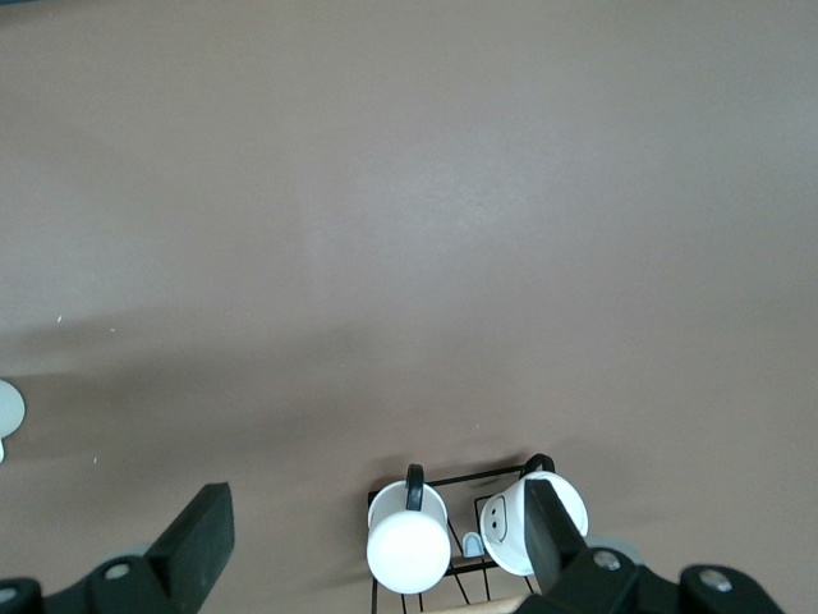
[request] lateral/vertical alignment correction for the cup @ (407,544)
Measure in metres. No need to be exact. Just the number. Positive means right and down.
[reply] [0.01, 0.22]
[request] How far must I push the gripper forward so the fingertips line up with the cup @ (407,544), in metres? No need to be exact. Just the number.
[reply] 0.32
